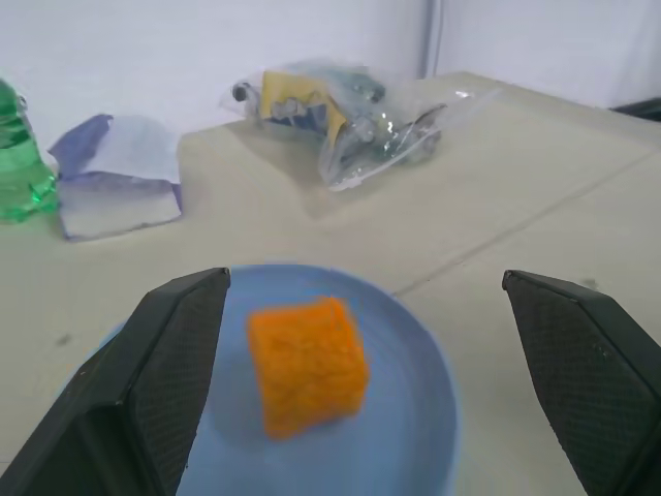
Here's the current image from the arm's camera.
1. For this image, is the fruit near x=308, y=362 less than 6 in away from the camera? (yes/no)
no
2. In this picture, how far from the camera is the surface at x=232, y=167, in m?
Depth: 0.467 m.
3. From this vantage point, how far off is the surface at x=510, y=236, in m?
It's roughly 0.355 m from the lens.
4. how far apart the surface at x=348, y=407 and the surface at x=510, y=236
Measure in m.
approx 0.229 m
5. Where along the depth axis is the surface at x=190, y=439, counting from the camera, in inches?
About 3.0 in.
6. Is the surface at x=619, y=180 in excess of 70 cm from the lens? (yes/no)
no
